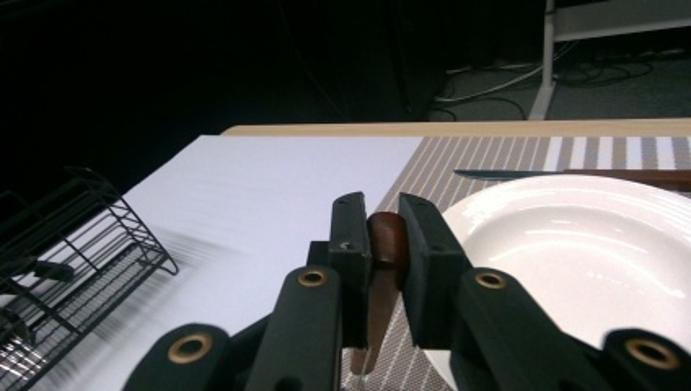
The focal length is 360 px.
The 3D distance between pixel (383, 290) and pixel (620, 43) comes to 2463 mm.
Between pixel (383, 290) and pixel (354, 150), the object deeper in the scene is pixel (354, 150).
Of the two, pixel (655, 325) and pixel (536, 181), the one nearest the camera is pixel (655, 325).
